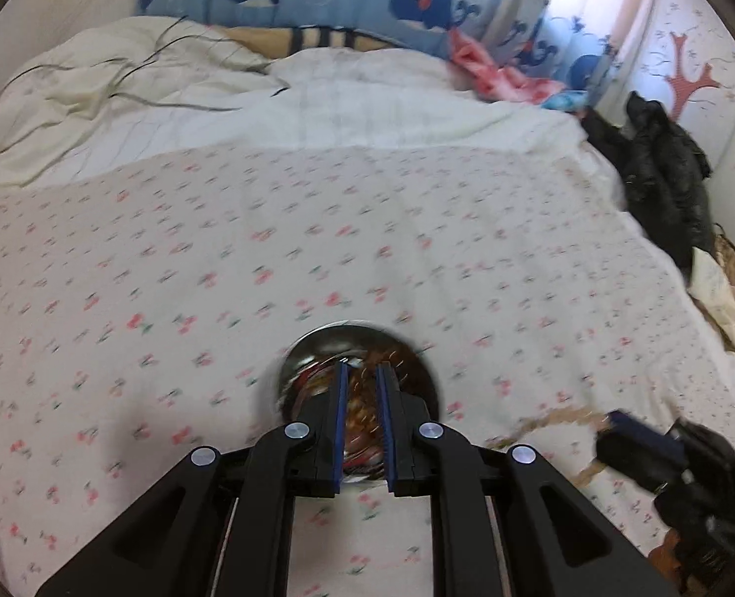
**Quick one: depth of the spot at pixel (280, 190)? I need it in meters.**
approximately 0.298 m

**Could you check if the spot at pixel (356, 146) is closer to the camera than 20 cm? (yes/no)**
no

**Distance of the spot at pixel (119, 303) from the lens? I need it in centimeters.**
approximately 17.8 cm

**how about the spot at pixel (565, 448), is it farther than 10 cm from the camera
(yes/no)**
yes

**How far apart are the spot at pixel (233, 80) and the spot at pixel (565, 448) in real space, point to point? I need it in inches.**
approximately 28.7 in

